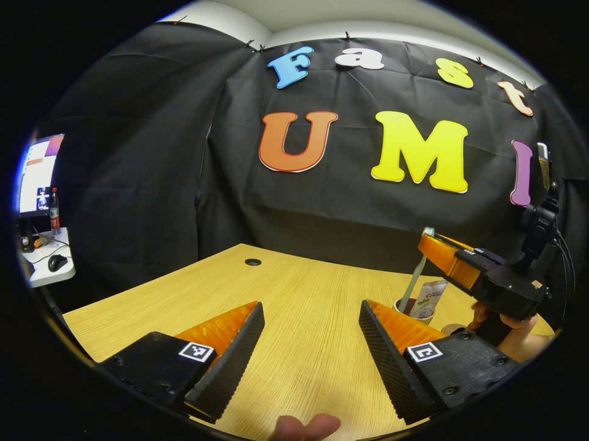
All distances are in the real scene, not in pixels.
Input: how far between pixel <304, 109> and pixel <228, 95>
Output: Somewhere around 35.8 cm.
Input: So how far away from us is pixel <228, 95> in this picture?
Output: Roughly 65.8 cm.
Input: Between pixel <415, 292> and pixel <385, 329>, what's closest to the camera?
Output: pixel <385, 329>
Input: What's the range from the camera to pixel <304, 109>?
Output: Somewhere near 64.2 cm.
